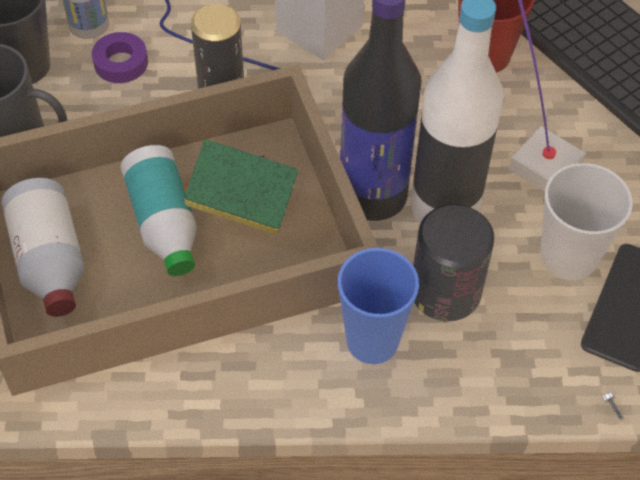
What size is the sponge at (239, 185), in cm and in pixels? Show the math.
Physical size: about 10.0 cm
Edge pixels: (193, 171), (287, 201)
Size in the image = sqrt((287 - 193)^2 + (201 - 171)^2) = 99 px
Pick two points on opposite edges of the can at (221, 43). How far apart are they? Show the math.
Physical size: about 5.1 cm
Edge pixels: (193, 47), (241, 42)
Size in the image = sqrt((241 - 193)^2 + (47 - 42)^2) = 48 px
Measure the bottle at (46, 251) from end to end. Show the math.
Physical size: about 14.9 cm
Edge pixels: (28, 179), (62, 315)
Size in the image = sqrt((62 - 28)^2 + (315 - 179)^2) = 140 px
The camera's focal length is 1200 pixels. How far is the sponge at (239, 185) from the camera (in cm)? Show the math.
Distance from the camera = focal length * physical size / size in the image = 1200 * 10.0 / 99 = 121.2 cm
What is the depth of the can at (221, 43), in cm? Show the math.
Distance from the camera = focal length * physical size / size in the image = 1200 * 5.1 / 48 = 127.5 cm
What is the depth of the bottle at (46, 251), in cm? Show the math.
Distance from the camera = focal length * physical size / size in the image = 1200 * 14.9 / 140 = 127.7 cm
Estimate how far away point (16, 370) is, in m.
1.141
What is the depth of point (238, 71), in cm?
132.2
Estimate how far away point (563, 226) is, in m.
1.171
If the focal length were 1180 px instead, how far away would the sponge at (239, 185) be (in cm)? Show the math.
Distance from the camera = focal length * physical size / size in the image = 1180 * 10.0 / 99 = 119.2 cm
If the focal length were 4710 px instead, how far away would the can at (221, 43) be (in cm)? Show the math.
Distance from the camera = focal length * physical size / size in the image = 4710 * 5.1 / 48 = 500.4 cm
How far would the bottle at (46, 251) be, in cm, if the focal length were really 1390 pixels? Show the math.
Distance from the camera = focal length * physical size / size in the image = 1390 * 14.9 / 140 = 147.9 cm
